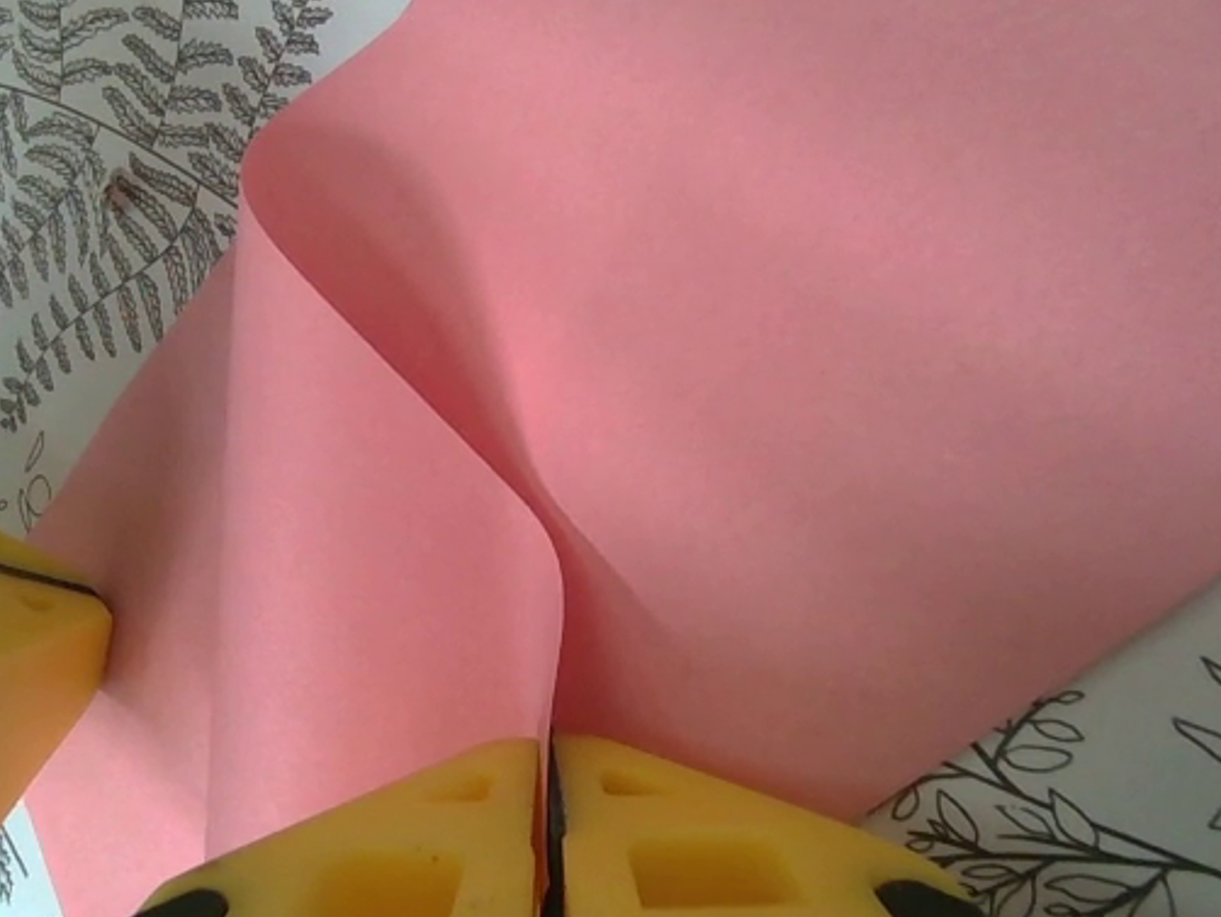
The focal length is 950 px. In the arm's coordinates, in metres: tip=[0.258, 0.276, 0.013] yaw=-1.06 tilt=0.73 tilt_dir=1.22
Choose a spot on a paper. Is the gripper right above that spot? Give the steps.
Paper: pixel (847, 319)
Spot straight below the gripper: (561, 773)
Error right in the image ≈ 0.030 m
Error up in the image ≈ 0.043 m
Image right, in the arm's axes = (cos(yaw), sin(yaw)) = (cos(-1.06), sin(-1.06)) = (0.489, -0.872)
Image up, in the arm's axes = (-sin(yaw), cos(yaw)) = (0.872, 0.489)
Move = error right · image right + error up · image up = 0.030 · (0.489, -0.872) + 0.043 · (0.872, 0.489) = (0.052, -0.005) m
New position = tip + move = (0.258, 0.276) + (0.052, -0.005) = (0.310, 0.271) m
Length of the move = √(0.052² + (-0.005)²) = 0.052 m
Lined up (within 0.02 m)? 0.052 ≥ 0.02, so no
